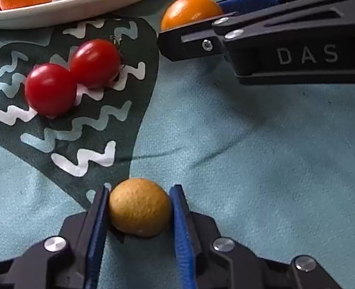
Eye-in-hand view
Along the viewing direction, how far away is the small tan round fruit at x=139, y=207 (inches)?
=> Roughly 4.2 in
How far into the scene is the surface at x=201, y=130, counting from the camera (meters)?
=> Roughly 0.153 m
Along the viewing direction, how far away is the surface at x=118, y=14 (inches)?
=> Roughly 7.4 in
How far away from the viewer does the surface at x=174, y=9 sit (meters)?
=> Roughly 0.145 m
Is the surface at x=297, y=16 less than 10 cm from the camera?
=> Yes
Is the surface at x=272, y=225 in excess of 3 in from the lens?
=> Yes
